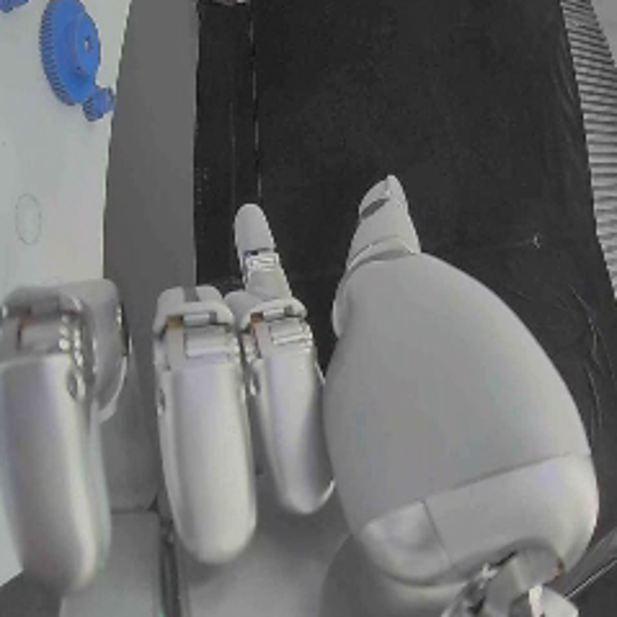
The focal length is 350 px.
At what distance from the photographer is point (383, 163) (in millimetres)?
889

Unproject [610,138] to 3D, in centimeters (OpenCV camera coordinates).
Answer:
(126.4, -54.4, 102.3)

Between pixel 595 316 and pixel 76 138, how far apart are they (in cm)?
138.1

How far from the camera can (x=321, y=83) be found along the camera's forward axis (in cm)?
87.2

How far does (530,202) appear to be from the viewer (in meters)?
0.932

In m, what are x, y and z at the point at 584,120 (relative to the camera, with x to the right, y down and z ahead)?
(1.096, -0.580, 1.010)

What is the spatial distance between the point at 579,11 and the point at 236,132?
5.383 feet

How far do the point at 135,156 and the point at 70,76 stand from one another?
15.2 centimetres

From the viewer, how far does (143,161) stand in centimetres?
35.4

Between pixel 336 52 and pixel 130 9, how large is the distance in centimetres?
72.8

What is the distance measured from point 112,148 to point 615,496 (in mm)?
1605

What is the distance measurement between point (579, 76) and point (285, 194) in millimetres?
1307

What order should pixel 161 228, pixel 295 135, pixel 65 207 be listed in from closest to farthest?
pixel 65 207 → pixel 161 228 → pixel 295 135

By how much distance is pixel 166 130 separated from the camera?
43.4 cm

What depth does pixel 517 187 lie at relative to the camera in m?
0.927

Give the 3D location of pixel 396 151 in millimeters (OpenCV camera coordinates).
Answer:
(239, -347, 892)

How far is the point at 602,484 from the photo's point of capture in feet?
2.969

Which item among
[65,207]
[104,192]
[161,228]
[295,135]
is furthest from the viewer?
[295,135]

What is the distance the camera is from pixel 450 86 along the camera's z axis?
90.2 cm

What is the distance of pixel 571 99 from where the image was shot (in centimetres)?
95.4

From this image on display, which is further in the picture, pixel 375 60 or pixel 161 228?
pixel 375 60

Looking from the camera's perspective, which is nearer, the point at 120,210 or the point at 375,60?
the point at 120,210
